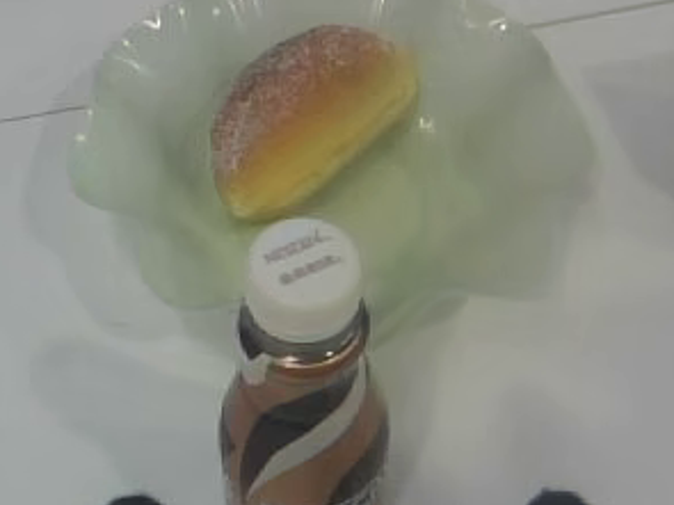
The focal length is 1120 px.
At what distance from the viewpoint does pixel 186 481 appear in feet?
1.434

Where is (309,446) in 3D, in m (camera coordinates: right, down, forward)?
(-0.008, 0.059, 0.337)

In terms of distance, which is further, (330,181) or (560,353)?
(330,181)

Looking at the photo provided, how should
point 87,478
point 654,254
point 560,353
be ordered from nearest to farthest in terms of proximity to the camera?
point 87,478
point 560,353
point 654,254

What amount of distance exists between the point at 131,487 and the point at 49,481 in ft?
0.106

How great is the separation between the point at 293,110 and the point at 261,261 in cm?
19.0

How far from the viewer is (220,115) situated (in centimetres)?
49.4

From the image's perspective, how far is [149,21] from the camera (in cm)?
51.1

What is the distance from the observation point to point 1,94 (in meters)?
0.560

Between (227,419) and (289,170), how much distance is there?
15.3 cm

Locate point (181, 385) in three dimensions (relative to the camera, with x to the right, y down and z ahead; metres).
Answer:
(-0.064, 0.055, 0.463)

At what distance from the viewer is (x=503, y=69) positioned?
0.515 meters

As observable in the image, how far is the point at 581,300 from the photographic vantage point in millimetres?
495

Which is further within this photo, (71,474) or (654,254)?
(654,254)

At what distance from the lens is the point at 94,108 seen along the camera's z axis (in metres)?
0.487

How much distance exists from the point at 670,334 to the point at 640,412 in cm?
4.3

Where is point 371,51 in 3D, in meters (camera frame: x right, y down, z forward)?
(0.015, -0.090, 0.503)

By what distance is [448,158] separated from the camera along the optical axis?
53.4 cm

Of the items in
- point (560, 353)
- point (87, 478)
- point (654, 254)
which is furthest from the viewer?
point (654, 254)

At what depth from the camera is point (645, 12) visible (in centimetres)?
60.8

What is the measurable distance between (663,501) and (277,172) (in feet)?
0.669

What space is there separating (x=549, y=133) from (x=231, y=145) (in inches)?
5.39

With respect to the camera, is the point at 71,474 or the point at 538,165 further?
the point at 538,165
